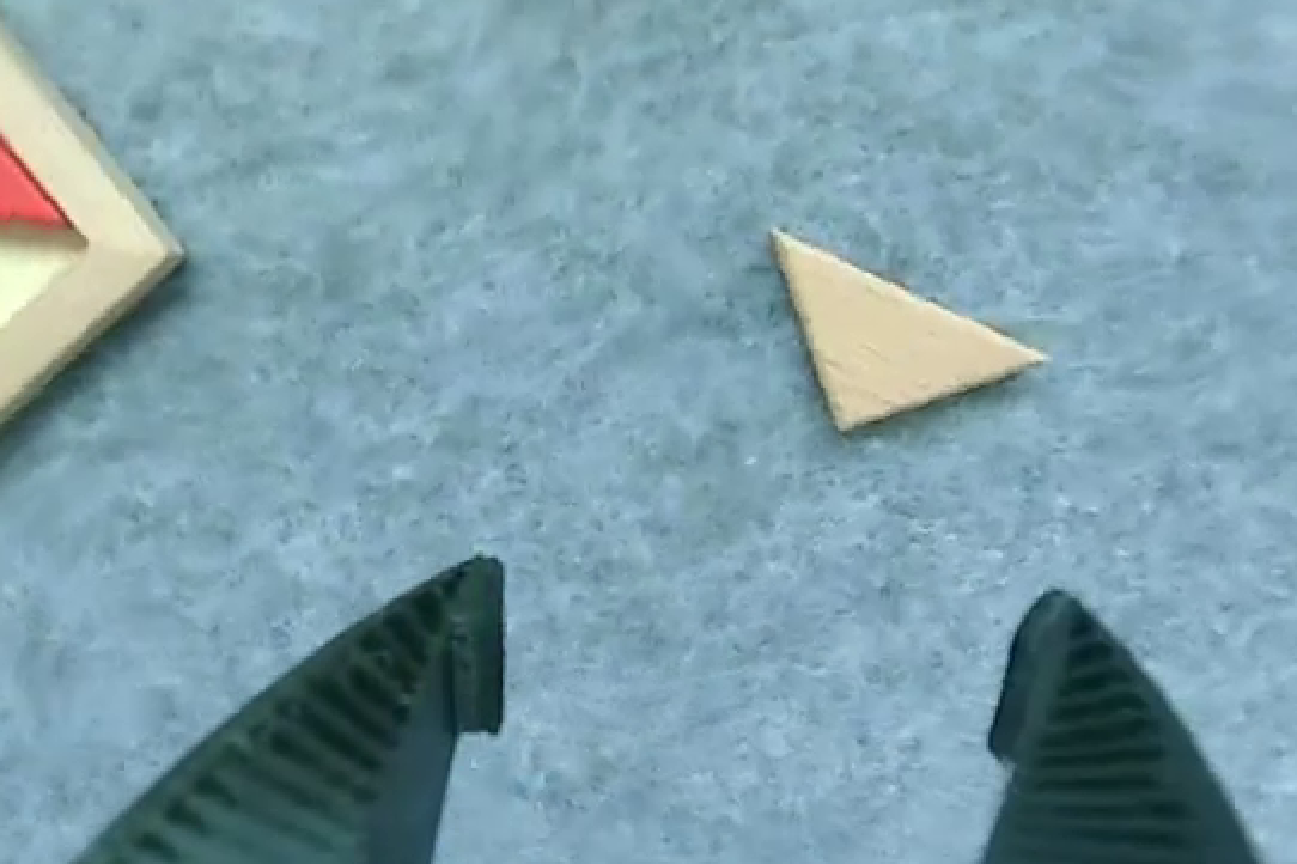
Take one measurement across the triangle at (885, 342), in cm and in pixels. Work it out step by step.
Real size ≈ 2.4 cm
Edge pixels: (846, 429), (909, 292)
Size in pixels = √((909 − 846)² + (429 − 292)²) = 151 px
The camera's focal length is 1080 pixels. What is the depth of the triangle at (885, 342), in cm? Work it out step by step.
Distance = focal length × real size / size in pixels = 1080 × 2.4 / 151 = 17.2 cm
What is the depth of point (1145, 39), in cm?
17.1
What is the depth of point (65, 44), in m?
0.18
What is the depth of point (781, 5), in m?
0.17
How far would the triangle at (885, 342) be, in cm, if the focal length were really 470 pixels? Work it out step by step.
Distance = focal length × real size / size in pixels = 470 × 2.4 / 151 = 7.5 cm
